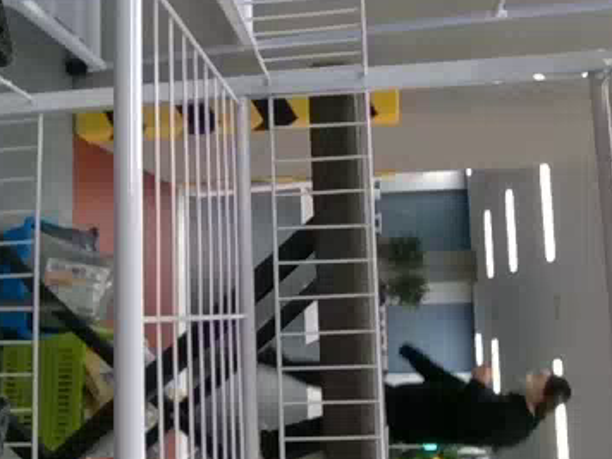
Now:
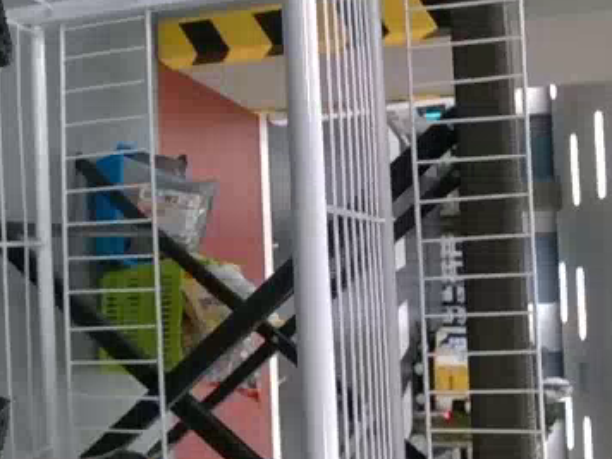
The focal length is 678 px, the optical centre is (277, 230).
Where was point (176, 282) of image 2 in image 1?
[77, 356]
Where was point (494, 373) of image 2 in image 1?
[343, 457]
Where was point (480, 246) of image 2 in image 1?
[333, 340]
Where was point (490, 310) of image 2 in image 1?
[339, 398]
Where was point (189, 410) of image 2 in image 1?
out of view
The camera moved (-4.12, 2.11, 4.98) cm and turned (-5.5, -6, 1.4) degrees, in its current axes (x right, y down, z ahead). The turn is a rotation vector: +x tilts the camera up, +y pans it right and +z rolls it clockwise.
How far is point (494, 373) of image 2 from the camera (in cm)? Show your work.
Same point in image 1: (343, 457)
Lens distortion: small
Corrected for the turn = (343, 457) rotated by (5.5, 6, -1.4) degrees = (418, 387)
Parallax in x = 418 − 494 = -76 px
Pixels from centre = 418 − 277 = 141 px
Depth = (focal length × move right − pixels from centre × move ahead) / parallax = (678 × (-4.12) − 141 × 4.98) / (-76) = (-2793.36 − 702.18) / (-76) = -3495.54 / (-76) = 46.0 cm
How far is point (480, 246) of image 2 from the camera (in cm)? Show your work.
Same point in image 1: (333, 340)
Lens distortion: small
Corrected for the turn = (333, 340) rotated by (5.5, 6, -1.4) degrees = (406, 273)
Parallax in x = 406 − 480 = -74 px
Pixels from centre = 406 − 277 = 129 px
Depth = (focal length × move right − pixels from centre × move ahead) / parallax = (678 × (-4.12) − 129 × 4.98) / (-74) = (-2793.36 − 642.42) / (-74) = -3435.78 / (-74) = 46.4 cm
